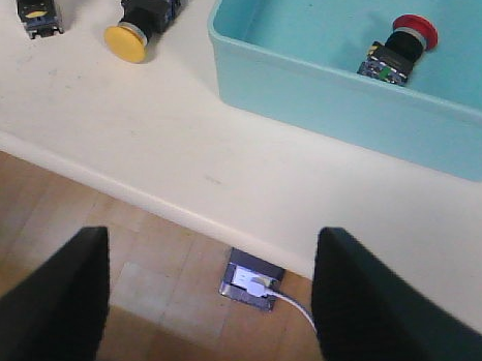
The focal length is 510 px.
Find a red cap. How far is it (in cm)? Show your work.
Position in the image: (417, 23)
Edges: (399, 17), (437, 41)
Size in pixels = sqrt((437 - 399)^2 + (41 - 17)^2) = 45 px
Real size ≈ 3.7 cm
Depth = focal length * real size / size in pixels = 510 * 3.7 / 45 = 41.9 cm
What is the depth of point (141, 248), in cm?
114.5
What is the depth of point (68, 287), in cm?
8.6
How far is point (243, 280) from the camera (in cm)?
112.5
